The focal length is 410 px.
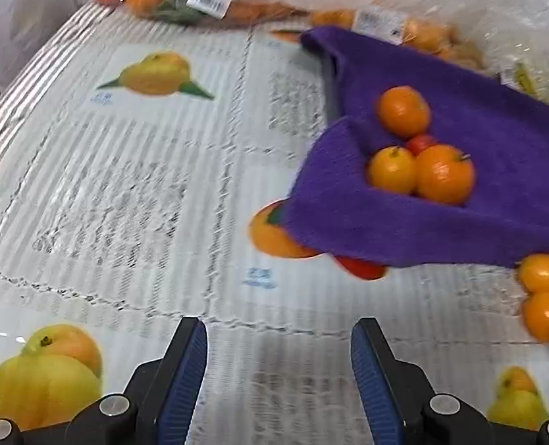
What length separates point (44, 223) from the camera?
195mm

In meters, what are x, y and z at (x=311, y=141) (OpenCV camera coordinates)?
(0.025, -0.057, 0.279)

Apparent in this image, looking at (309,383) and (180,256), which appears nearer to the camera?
(309,383)

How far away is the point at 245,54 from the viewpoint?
332 mm

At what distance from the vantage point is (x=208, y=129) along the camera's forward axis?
0.27m

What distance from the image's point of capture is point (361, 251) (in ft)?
0.73

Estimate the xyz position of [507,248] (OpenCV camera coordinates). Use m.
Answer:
(0.150, 0.017, 0.231)

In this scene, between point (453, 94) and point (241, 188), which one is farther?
point (453, 94)

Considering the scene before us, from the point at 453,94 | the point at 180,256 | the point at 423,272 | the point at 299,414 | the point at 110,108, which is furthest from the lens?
the point at 453,94

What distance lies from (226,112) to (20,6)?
1.010ft

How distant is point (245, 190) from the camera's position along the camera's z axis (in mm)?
239

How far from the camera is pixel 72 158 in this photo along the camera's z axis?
225 mm

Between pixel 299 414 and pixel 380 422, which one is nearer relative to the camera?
pixel 380 422

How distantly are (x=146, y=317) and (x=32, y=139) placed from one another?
0.15m

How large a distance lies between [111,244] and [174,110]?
116mm

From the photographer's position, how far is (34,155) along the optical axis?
0.22 meters

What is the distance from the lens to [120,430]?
7.0 cm

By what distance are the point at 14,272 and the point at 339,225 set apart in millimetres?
173

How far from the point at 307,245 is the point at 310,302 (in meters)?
0.03

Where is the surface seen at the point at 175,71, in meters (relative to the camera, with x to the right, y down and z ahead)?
(-0.078, -0.119, 0.298)

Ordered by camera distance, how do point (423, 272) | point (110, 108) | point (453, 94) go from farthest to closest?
point (453, 94), point (110, 108), point (423, 272)

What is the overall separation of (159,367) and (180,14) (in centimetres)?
33.3

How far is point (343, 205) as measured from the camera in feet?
0.69
